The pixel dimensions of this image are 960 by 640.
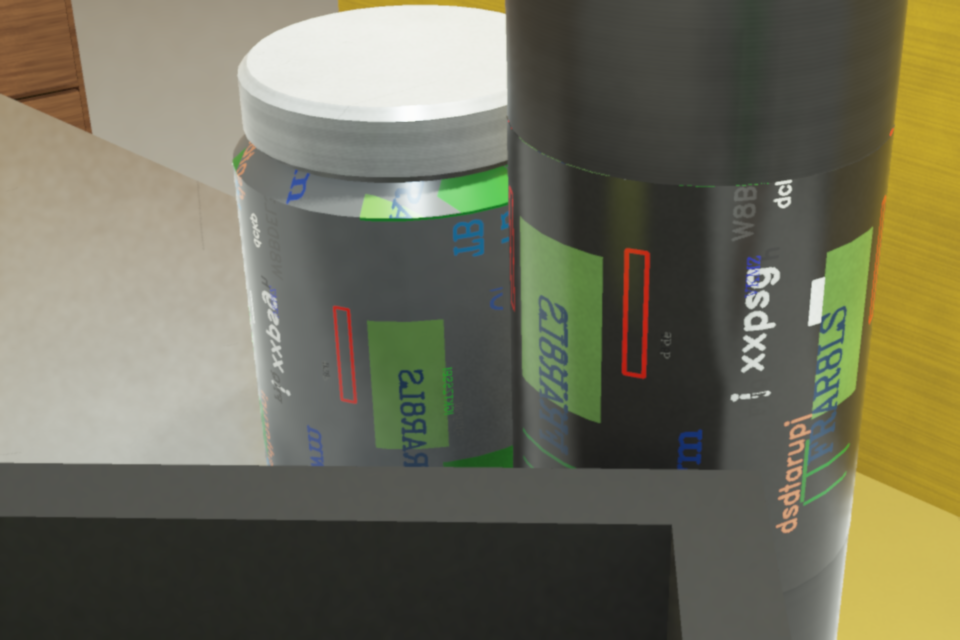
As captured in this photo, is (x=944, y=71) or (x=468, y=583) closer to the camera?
(x=468, y=583)

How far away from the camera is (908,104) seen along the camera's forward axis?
61.0 cm

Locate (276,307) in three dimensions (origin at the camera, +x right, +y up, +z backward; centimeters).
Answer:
(-4.1, 0.2, -30.2)

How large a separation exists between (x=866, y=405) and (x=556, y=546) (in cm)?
49.7

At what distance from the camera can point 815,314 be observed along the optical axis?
22.6 cm

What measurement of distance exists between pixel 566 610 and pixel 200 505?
0.179 feet

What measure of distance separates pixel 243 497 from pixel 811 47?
101 millimetres

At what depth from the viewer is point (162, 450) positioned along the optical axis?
0.365 meters

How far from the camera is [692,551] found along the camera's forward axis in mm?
204

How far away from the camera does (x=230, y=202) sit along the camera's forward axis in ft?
1.618

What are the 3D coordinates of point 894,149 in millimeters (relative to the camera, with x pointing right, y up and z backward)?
(171, 70, -622)

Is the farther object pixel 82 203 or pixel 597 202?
pixel 82 203

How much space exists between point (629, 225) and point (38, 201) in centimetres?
32.8

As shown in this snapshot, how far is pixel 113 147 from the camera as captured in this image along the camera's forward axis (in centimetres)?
53.8

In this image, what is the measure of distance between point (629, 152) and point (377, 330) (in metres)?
0.093

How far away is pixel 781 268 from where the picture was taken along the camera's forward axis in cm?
21.9

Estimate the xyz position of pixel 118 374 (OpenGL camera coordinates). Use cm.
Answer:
(-9.5, -1.4, -39.8)

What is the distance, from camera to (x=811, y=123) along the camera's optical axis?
209 millimetres

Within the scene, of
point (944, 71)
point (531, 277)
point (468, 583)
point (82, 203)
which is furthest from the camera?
point (944, 71)

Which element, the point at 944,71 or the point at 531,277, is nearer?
the point at 531,277

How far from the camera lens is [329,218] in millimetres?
283

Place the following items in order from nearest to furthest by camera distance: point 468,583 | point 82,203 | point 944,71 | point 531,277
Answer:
point 468,583
point 531,277
point 82,203
point 944,71
